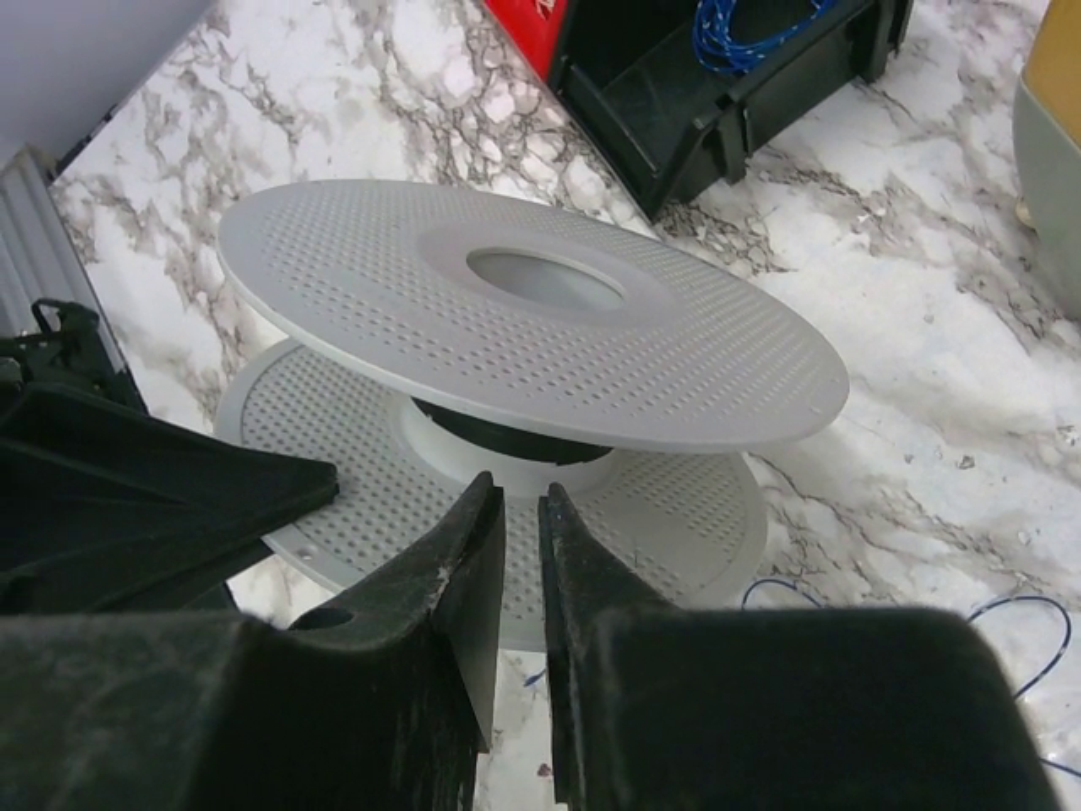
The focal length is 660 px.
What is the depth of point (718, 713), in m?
0.031
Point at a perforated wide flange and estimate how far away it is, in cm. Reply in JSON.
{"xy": [516, 313], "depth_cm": 17.6}
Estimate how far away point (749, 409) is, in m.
0.161
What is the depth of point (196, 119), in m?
0.556
